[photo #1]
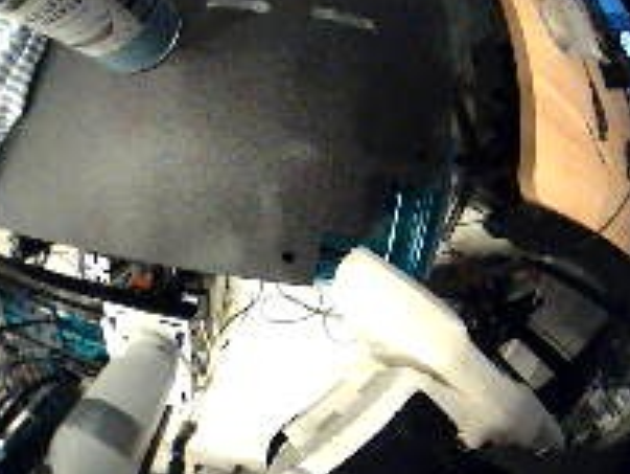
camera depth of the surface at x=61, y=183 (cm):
12.9
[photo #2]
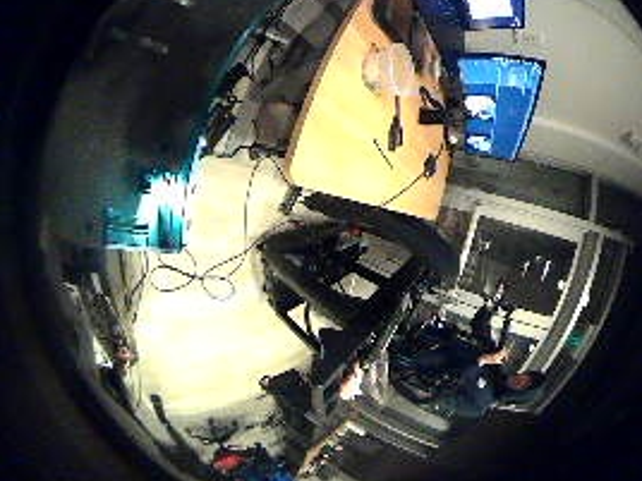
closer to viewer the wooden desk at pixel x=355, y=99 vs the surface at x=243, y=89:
wooden desk at pixel x=355, y=99
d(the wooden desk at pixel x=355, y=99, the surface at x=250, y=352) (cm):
167.4
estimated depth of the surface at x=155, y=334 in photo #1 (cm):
25.1
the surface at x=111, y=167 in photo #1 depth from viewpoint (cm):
13.8
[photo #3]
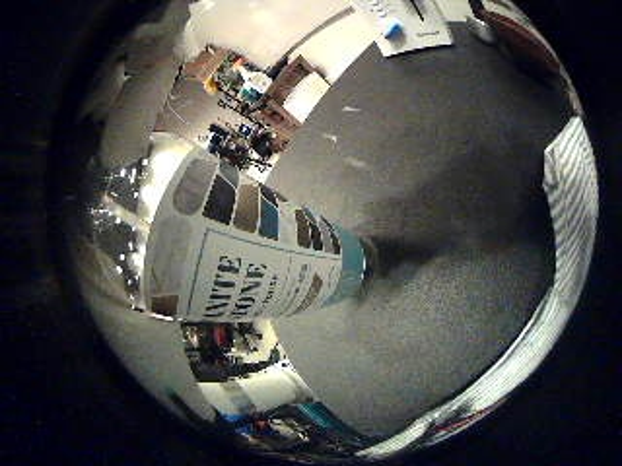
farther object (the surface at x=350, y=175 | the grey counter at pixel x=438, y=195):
surface at x=350, y=175
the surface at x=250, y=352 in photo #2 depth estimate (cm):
130.5
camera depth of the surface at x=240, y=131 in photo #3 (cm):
378.9
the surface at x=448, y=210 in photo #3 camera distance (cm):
10.7
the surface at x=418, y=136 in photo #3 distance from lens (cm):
14.6
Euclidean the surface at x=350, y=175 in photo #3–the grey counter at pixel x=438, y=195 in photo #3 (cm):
10.7
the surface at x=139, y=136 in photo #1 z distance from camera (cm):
13.7
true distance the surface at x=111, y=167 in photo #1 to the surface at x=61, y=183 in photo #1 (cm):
6.4
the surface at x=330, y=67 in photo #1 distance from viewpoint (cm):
14.9
